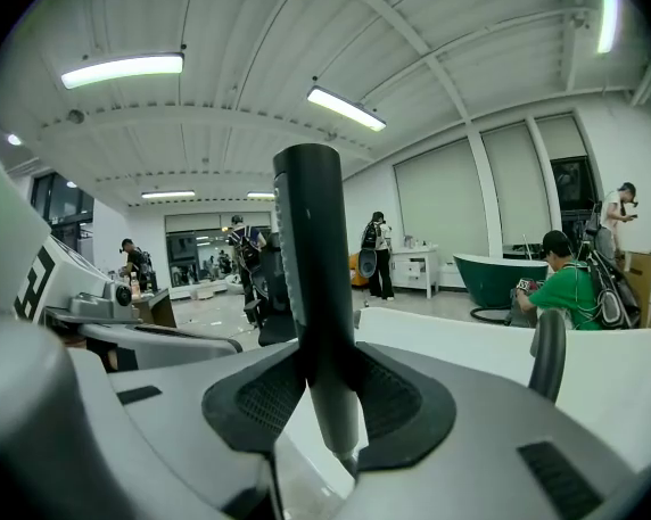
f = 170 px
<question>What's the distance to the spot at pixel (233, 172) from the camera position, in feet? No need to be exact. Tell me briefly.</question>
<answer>Somewhere near 11 feet.</answer>
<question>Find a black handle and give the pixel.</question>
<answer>(310, 266)</answer>
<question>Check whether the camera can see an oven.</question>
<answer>No</answer>
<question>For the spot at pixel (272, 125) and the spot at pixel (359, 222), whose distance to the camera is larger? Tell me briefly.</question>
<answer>The spot at pixel (359, 222) is the farther one.</answer>
